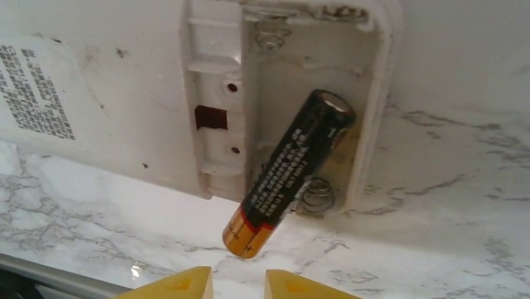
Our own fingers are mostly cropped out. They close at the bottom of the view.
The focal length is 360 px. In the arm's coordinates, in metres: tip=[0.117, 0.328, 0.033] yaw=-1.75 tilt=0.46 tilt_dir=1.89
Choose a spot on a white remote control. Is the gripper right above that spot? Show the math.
White remote control: pixel (81, 61)
Going straight down, the gripper lands at: (270, 222)
Error right in the image ≈ -0.038 m
Error up in the image ≈ 0.054 m
Image right, in the arm's axes = (cos(yaw), sin(yaw)) = (cos(-1.75), sin(-1.75)) = (-0.178, -0.984)
Image up, in the arm's axes = (-sin(yaw), cos(yaw)) = (0.984, -0.178)
Move = error right * image right + error up * image up = -0.038 * (-0.178, -0.984) + 0.054 * (0.984, -0.178) = (0.060, 0.028) m
Goal = tip + move = (0.117, 0.328) + (0.060, 0.028) = (0.177, 0.356) m
Distance to move = sqrt(0.060^2 + 0.028^2) = 0.066 m
Lined up (within 0.02 m)? 0.066 >= 0.02, so no
